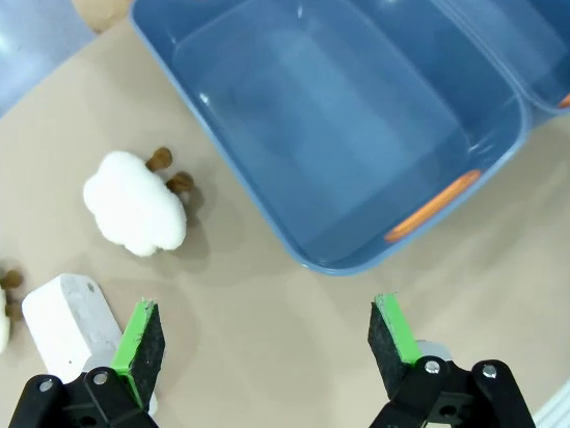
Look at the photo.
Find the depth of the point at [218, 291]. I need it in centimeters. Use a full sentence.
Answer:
In camera coordinates, the point at [218, 291] has a depth of 31.1 centimetres.
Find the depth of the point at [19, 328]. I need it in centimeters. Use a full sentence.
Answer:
In camera coordinates, the point at [19, 328] has a depth of 31.2 centimetres.
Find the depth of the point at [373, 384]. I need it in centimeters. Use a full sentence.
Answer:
In camera coordinates, the point at [373, 384] has a depth of 29.4 centimetres.
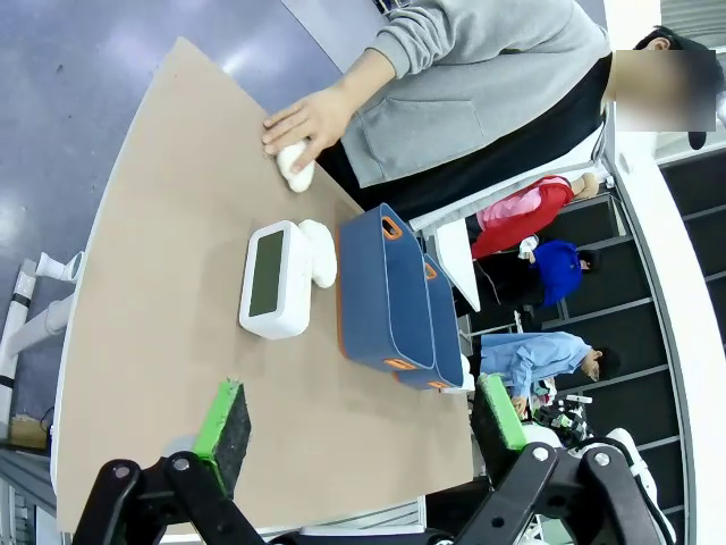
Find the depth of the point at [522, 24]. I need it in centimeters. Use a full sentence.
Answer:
In camera coordinates, the point at [522, 24] has a depth of 58.0 centimetres.
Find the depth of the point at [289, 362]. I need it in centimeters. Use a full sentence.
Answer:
In camera coordinates, the point at [289, 362] has a depth of 53.3 centimetres.
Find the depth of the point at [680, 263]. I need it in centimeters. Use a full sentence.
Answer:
In camera coordinates, the point at [680, 263] has a depth of 365.0 centimetres.
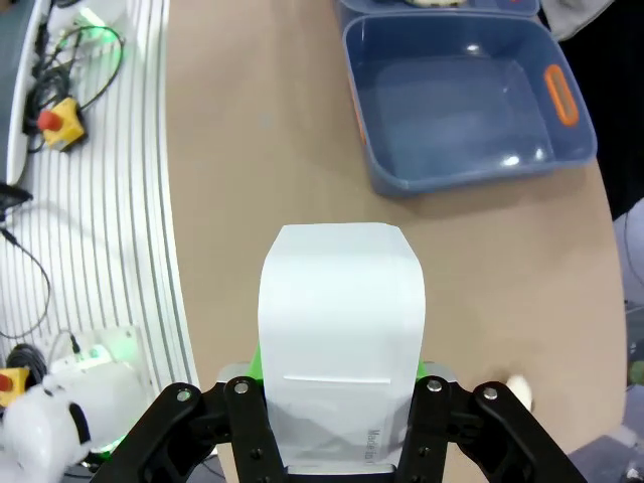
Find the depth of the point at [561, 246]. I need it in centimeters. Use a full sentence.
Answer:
In camera coordinates, the point at [561, 246] has a depth of 40.3 centimetres.
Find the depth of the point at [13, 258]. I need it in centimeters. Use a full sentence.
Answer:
In camera coordinates, the point at [13, 258] has a depth of 57.3 centimetres.
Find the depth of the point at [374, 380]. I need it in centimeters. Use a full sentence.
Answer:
In camera coordinates, the point at [374, 380] has a depth of 9.6 centimetres.
